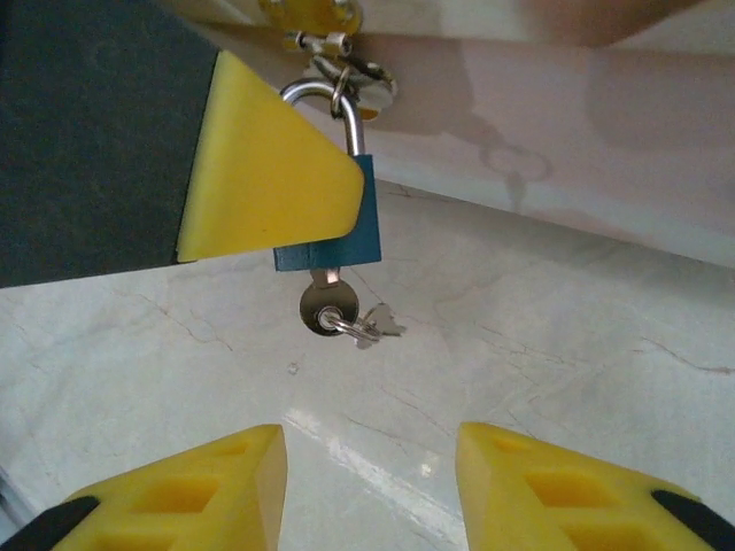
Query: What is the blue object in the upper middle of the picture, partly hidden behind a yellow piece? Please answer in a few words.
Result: A padlock with a silver shackle.
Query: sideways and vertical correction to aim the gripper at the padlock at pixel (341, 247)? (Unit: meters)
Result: 0.006 left, 0.034 up
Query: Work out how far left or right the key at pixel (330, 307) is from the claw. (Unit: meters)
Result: 0.009 left
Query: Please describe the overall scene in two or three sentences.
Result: A blue padlock with a silver shackle hangs from metal hardware, with a key inserted in its underside and further keys attached by a ring. A yellow piece joined to a dark panel partly covers the lock, and two yellow gripper fingers extend from the lower edge of the picture. The background is a pale, marble-like surface with thin veins.
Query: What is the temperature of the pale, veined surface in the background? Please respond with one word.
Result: Unknown
